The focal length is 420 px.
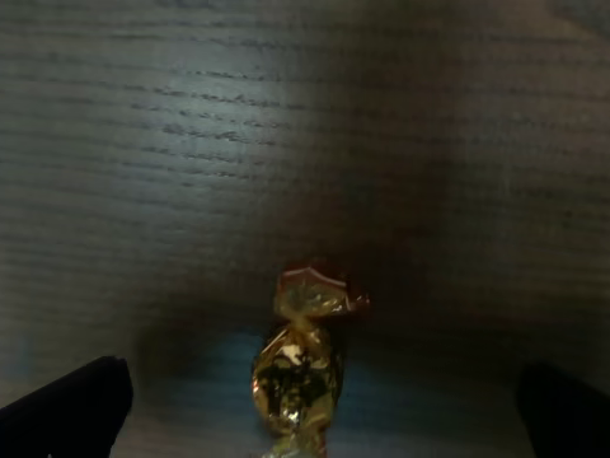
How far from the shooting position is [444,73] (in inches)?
3.33

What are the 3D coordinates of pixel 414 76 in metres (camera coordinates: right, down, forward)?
(0.023, -0.032, 0.085)

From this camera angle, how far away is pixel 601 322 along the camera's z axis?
93 millimetres

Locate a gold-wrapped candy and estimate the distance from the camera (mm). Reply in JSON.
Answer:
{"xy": [303, 359], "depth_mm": 89}

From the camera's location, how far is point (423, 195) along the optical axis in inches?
3.57

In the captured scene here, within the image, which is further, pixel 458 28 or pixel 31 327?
pixel 31 327

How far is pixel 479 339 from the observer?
0.317 feet

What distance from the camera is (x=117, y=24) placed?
89 millimetres

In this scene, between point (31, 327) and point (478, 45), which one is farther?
point (31, 327)

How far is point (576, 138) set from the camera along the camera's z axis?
8.5 cm

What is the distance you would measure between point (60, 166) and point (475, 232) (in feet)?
0.312

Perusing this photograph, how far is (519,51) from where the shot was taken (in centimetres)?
8.2

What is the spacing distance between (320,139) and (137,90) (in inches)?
1.61

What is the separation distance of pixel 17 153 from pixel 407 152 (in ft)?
0.287

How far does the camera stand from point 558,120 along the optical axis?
0.084m

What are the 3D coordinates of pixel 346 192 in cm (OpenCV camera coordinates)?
(0.9, -0.8, 9.2)

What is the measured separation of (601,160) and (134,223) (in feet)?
0.344
